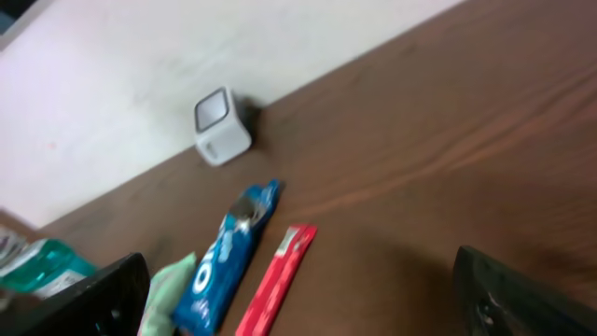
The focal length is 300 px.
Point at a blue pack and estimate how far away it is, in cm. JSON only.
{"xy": [200, 312], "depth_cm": 28.1}
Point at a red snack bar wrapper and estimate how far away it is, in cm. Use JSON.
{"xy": [259, 315], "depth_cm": 25.7}
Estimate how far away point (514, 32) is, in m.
0.358
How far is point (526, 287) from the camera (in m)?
0.068
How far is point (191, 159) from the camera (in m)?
0.632
